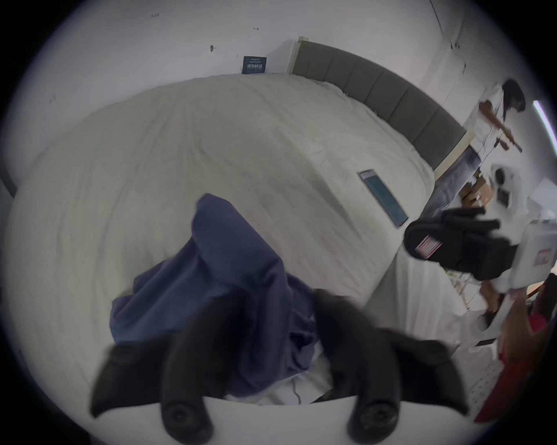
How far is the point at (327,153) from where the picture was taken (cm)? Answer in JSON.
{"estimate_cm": 36.5}

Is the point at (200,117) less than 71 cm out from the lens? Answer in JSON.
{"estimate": true}

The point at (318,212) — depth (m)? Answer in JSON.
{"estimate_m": 0.270}

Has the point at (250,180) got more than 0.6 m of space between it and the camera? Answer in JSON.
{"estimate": false}

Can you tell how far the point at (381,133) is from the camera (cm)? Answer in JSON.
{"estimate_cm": 55.1}

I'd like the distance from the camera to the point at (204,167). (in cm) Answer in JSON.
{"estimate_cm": 25.6}

